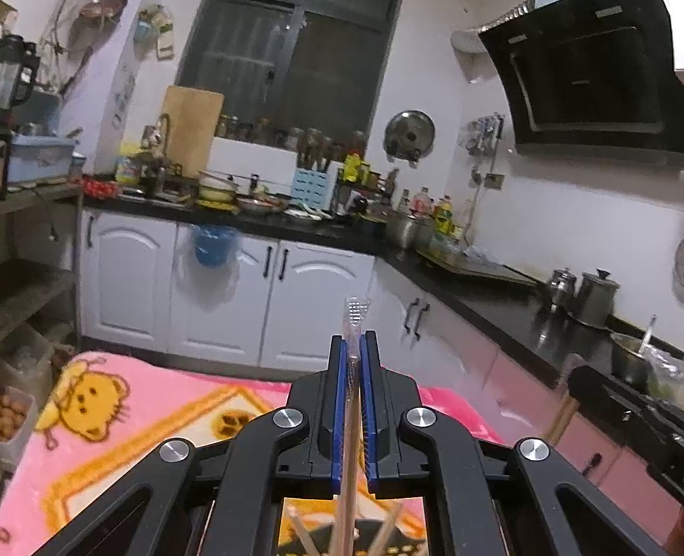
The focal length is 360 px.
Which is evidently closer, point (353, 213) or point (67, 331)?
point (67, 331)

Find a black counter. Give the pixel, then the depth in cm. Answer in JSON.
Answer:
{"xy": [495, 312], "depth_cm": 85.8}

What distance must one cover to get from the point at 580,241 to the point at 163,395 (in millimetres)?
1356

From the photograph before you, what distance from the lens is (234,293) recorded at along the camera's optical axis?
1411mm

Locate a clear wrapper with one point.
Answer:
(354, 312)

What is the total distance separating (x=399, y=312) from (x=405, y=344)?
12.4 centimetres

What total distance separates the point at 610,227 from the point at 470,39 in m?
1.377

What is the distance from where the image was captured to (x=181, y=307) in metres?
1.378

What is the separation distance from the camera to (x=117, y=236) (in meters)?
1.219

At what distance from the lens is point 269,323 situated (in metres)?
1.491

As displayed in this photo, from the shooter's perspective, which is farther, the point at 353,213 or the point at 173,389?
the point at 353,213

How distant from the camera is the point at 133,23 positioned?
1164 millimetres

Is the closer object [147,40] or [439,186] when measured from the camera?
[147,40]

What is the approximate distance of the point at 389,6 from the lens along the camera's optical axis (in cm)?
176.7

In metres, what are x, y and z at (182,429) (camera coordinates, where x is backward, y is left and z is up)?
(-0.477, 0.241, -0.231)

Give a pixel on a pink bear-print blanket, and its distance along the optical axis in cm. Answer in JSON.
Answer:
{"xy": [124, 435], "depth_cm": 41.6}

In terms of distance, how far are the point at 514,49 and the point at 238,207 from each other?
1.339 meters

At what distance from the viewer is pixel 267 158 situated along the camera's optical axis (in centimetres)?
179.1

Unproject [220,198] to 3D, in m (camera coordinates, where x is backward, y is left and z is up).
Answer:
(-1.536, 0.545, 0.351)

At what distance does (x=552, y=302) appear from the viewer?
39.80 inches
